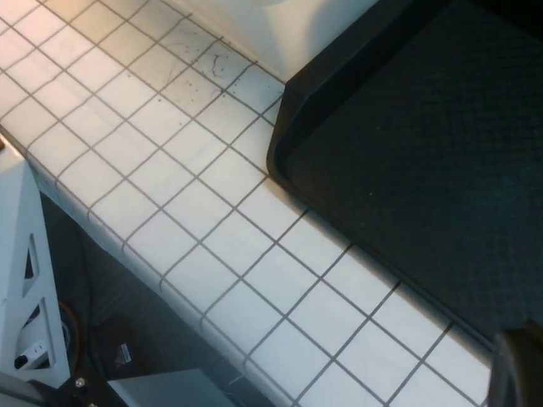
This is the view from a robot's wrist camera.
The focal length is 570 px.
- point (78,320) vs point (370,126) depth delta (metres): 0.671
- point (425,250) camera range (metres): 0.398
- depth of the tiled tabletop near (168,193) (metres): 0.458
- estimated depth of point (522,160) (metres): 0.415
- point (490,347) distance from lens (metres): 0.356
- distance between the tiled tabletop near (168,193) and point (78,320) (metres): 0.758
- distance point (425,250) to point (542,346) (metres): 0.294
